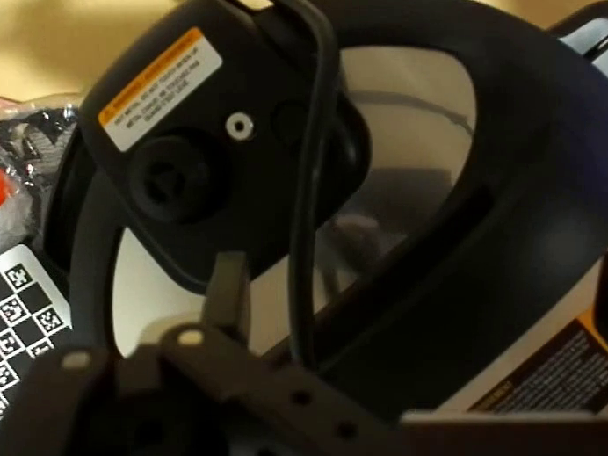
Are the camera and the handle seen at <523, 238> less than 100 mm apart? Write 1 for yes and 0 for no.
Answer: 0
Less than 400 mm between the lens and pixel <540, 171>? Write 1 for yes and 0 for no.
Answer: 1
please estimate depth for pixel <73, 137>
Answer in a sentence.
Answer: The distance between the lens and pixel <73, 137> is 288 mm.
Okay, pixel <262, 440> versus pixel <595, 36>: which one's closer to the camera? Answer in a sentence.
Answer: Between pixel <262, 440> and pixel <595, 36>, the one that comes first in depth is pixel <262, 440>.
